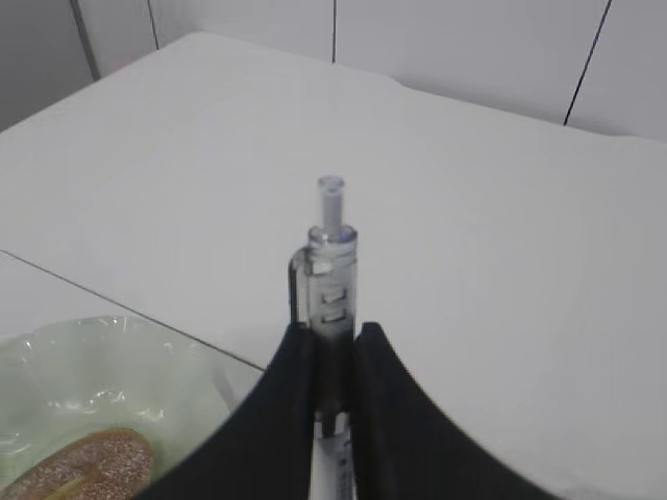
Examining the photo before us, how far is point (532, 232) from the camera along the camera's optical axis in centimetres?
59.7

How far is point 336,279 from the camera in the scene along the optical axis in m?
0.10

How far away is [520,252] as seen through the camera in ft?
1.88

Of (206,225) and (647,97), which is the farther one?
(647,97)

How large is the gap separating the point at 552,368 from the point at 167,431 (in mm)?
331

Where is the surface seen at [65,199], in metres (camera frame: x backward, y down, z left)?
(-0.610, -0.036, 0.320)

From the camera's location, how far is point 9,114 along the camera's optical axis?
1.04m

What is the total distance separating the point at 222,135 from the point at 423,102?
12.85 inches

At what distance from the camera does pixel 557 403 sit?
43.4 centimetres

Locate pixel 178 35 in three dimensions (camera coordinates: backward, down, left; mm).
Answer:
(-1038, -392, 316)

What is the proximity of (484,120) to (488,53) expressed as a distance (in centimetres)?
10.4

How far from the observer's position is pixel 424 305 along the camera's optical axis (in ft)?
1.67

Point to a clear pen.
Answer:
[328,266]

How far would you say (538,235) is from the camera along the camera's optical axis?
1.950 ft

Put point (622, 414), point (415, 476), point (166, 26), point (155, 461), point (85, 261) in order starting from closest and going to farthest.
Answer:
point (415, 476) < point (155, 461) < point (622, 414) < point (85, 261) < point (166, 26)

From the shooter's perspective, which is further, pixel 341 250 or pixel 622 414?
pixel 622 414

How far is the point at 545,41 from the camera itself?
750 mm

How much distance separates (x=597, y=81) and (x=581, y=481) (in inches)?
22.95
